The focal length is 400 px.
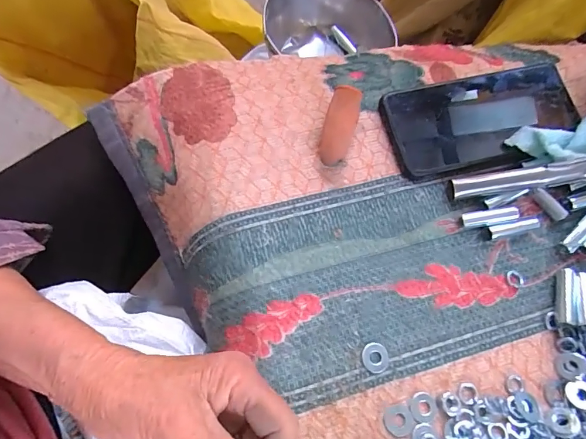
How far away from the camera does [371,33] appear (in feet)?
1.477

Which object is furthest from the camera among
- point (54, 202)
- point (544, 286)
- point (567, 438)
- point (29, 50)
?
point (29, 50)

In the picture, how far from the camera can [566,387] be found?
0.886ft

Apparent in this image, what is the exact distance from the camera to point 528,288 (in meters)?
0.295

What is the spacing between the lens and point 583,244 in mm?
300

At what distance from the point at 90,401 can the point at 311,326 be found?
0.135 m

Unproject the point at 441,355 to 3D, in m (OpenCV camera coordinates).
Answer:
(0.103, 0.094, 0.274)

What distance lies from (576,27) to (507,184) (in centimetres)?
40.3

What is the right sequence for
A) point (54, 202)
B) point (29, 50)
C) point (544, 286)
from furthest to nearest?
point (29, 50) > point (54, 202) > point (544, 286)

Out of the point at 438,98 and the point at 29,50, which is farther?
the point at 29,50

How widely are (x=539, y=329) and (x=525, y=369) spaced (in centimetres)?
3.1

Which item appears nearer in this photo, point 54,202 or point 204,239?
point 204,239

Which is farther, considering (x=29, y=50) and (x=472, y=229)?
(x=29, y=50)

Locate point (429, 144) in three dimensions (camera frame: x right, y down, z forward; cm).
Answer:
(10.5, -5.7, 30.3)

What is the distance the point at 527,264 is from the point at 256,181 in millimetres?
216

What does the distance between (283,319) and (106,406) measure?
0.114m

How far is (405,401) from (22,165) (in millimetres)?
393

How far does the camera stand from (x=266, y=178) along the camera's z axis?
0.982 ft

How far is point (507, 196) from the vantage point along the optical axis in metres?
0.306

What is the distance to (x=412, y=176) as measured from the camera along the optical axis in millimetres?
308

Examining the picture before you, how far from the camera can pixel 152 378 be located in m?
0.205

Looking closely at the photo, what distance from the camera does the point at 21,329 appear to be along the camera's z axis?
22.1cm

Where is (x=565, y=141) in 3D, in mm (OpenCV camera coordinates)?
(212, -61, 308)
